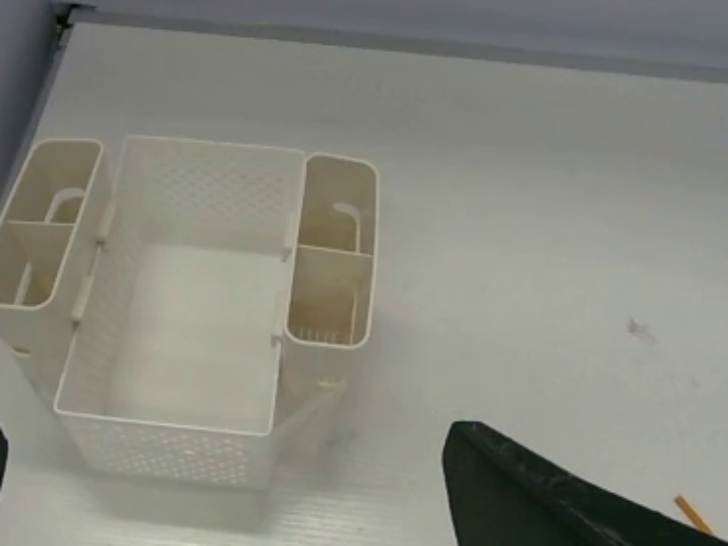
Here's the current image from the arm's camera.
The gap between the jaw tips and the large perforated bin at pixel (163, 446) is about 29 centimeters.
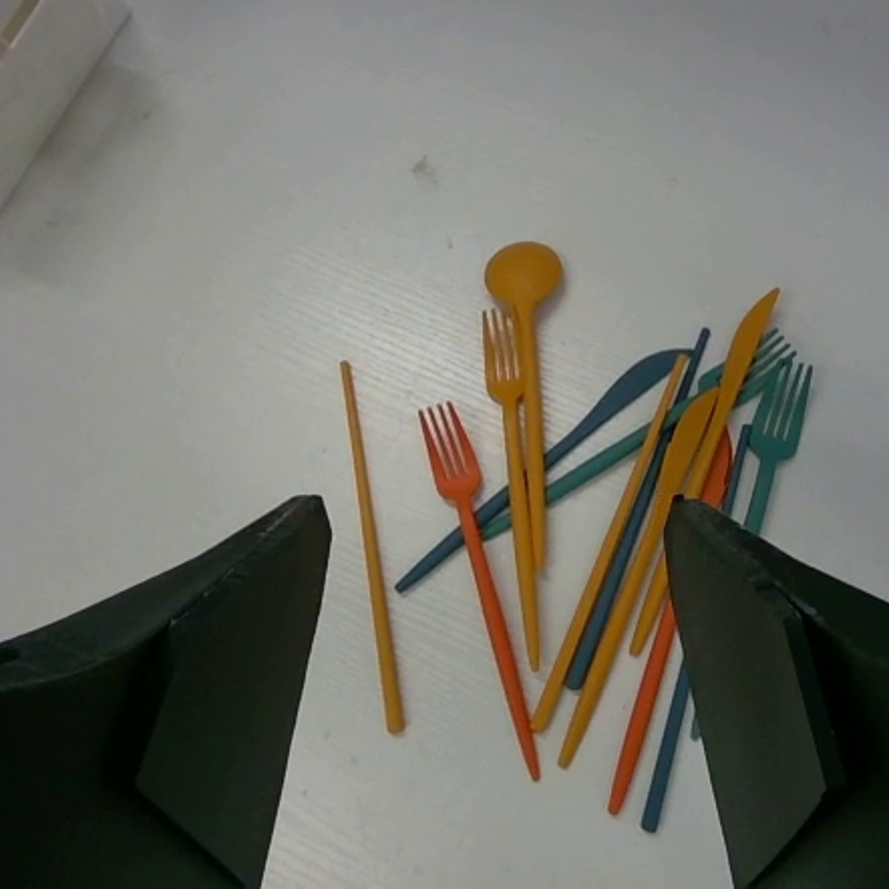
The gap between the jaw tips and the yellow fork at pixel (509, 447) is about 24 centimeters.
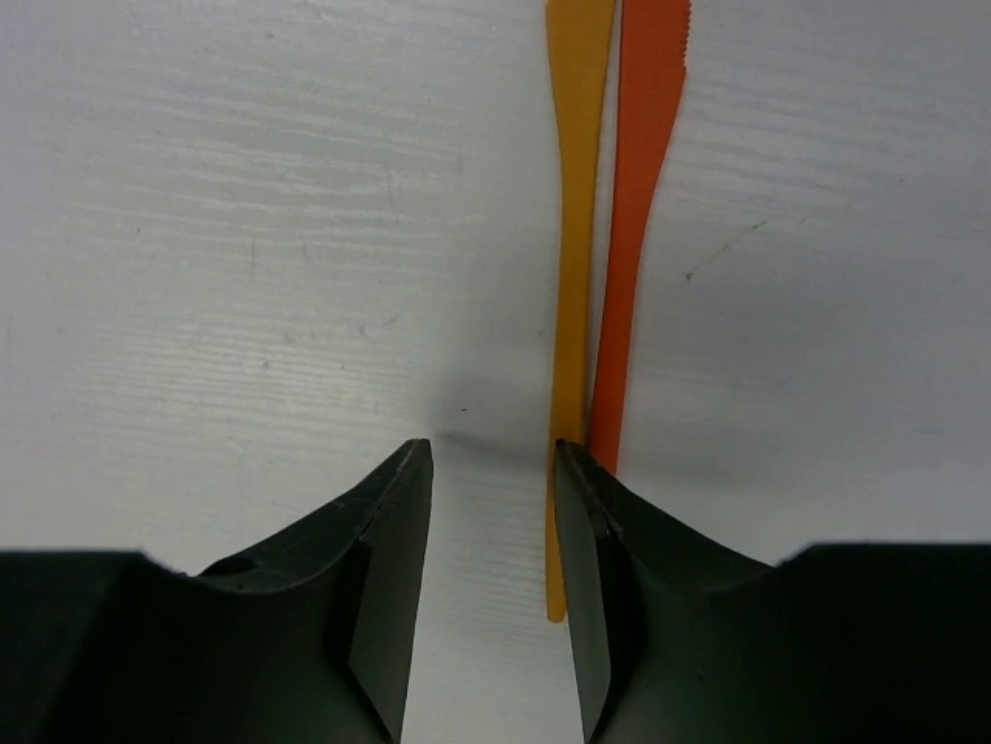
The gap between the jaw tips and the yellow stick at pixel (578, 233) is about 6 centimeters.
